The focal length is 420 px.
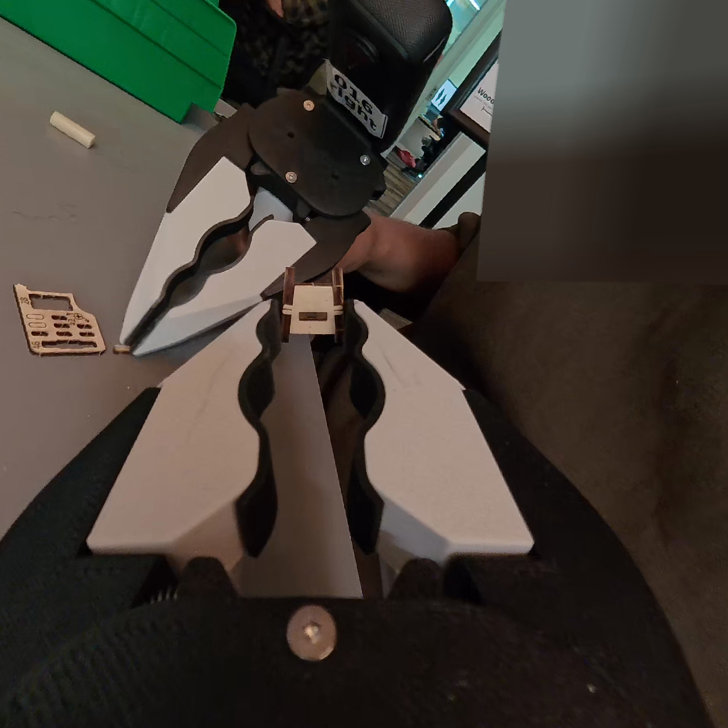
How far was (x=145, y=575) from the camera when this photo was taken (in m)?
0.058

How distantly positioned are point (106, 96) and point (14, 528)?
39.0 centimetres

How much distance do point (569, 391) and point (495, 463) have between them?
0.513 feet

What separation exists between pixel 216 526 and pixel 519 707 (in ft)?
0.145

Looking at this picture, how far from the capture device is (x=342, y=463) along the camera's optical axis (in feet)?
0.818

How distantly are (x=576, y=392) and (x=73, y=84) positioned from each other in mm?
408

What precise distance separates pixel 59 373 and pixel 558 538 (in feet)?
0.578

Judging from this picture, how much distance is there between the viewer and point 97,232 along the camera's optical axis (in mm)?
218

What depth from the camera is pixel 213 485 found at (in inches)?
2.78

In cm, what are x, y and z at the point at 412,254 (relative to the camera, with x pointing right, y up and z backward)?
(3.9, 9.3, -36.0)

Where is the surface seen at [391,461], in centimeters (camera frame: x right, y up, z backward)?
(0.5, -1.8, -7.9)

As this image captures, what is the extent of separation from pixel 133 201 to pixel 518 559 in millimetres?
292

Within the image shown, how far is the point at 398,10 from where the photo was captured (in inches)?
5.45

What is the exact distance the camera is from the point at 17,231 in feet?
0.595

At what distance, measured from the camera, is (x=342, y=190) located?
0.212 m

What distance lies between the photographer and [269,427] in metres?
0.219

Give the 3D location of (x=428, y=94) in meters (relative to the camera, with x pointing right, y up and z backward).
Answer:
(0.538, 2.350, -3.648)

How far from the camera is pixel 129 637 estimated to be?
4.8cm
